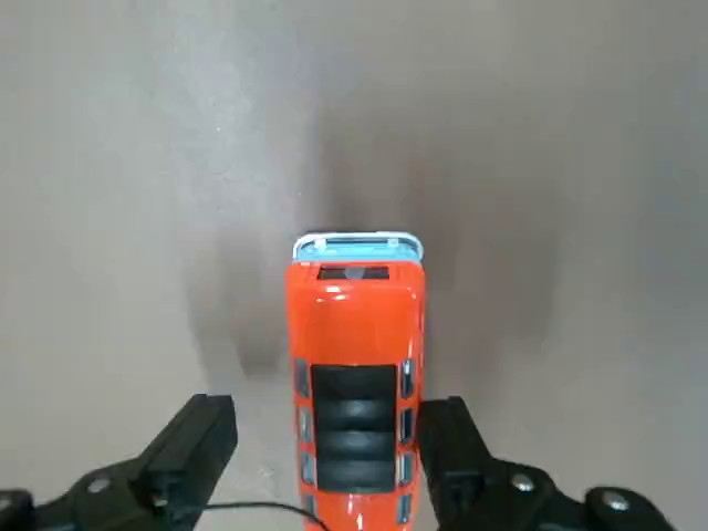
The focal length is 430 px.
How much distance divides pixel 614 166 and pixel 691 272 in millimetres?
62

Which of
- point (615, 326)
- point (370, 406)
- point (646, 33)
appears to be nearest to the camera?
point (370, 406)

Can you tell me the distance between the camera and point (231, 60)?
0.505ft

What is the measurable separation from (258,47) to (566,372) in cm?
18.8

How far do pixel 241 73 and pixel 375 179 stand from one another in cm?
6.3

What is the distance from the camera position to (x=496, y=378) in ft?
0.639

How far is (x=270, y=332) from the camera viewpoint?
7.27 inches

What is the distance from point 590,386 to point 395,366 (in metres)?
0.121

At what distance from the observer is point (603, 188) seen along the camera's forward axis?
172 millimetres

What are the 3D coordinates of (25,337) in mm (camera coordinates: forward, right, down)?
(181, -142, 29)

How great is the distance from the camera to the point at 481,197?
0.561 ft

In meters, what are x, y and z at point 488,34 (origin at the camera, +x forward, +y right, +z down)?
(0.154, 0.048, -0.086)

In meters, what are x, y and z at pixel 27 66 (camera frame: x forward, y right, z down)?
(0.152, -0.118, -0.073)

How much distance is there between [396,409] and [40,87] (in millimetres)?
169

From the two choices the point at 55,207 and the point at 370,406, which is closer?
the point at 370,406

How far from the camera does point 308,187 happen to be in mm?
168

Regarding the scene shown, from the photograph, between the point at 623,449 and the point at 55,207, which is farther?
the point at 623,449

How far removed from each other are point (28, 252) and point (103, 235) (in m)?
0.032

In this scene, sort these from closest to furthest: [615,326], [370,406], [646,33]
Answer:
[370,406] → [646,33] → [615,326]

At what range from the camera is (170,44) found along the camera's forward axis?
152mm

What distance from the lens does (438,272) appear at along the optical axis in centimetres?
17.9

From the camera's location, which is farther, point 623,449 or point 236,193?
point 623,449

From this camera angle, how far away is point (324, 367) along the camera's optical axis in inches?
5.08
